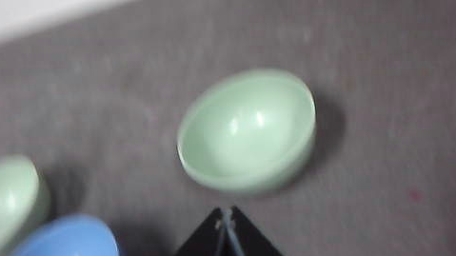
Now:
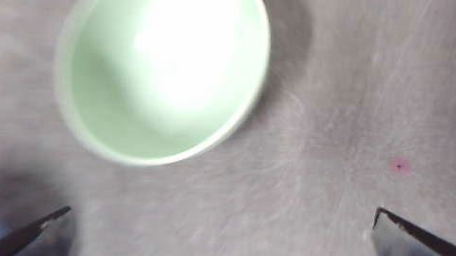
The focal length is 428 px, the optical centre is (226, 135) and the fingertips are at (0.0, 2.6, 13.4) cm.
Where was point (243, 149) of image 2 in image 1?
[299, 194]
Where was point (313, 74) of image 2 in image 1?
[348, 147]
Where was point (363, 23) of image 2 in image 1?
[380, 116]
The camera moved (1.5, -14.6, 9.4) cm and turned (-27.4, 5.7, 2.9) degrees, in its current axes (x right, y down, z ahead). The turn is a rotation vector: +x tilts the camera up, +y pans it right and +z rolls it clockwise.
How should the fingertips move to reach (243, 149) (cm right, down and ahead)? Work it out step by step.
Match in image 1: (299, 194)
Lens distortion: small
With the camera's turn undone = (299, 194) rotated by (27.4, -5.7, -2.9) degrees = (255, -19)
Shift in y = -19 − 149 = -168 px
Pixels from centre = -19 − 135 = -154 px
Depth = (focal length × move down − pixels from centre × move ahead) / shift = (428 × (-14.6) − (-154) × 9.4) / (-168) = (-6248.8 − (-1447.6)) / (-168) = -4801.2 / (-168) = 28.6 cm
Right of the camera = (x − centre x) × depth / focal length = (243 − 226) × 28.6 / 428 = 1.1 cm
Down from the camera = (y − centre y) × depth / focal length = (149 − 135) × 28.6 / 428 = 0.9 cm
From the fingertips = (right, down, depth) − fingertips = (1.1, 0.9, 28.6) − (0.0, 2.6, 13.4) = (1.1, -1.7, 15.2) cm
Would closing now pinch that exact spot? no
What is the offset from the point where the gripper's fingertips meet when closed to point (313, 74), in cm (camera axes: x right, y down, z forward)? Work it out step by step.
Match in image 1: (348, 147)
Lens distortion: small
With the camera's turn undone = (348, 147) rotated by (27.4, -5.7, -2.9) degrees = (308, -75)
Shift in y = -75 − 74 = -149 px
Pixels from centre = -75 − 135 = -210 px
Depth = (focal length × move down − pixels from centre × move ahead) / shift = (428 × (-14.6) − (-210) × 9.4) / (-149) = (-6248.8 − (-1974)) / (-149) = -4274.8 / (-149) = 28.7 cm
Right of the camera = (x − centre x) × depth / focal length = (313 − 226) × 28.7 / 428 = 5.8 cm
Down from the camera = (y − centre y) × depth / focal length = (74 − 135) × 28.7 / 428 = -4.1 cm
From the fingertips = (right, down, depth) − fingertips = (5.8, -4.1, 28.7) − (0.0, 2.6, 13.4) = (5.8, -6.7, 15.3) cm
Would closing now pinch that exact spot? no
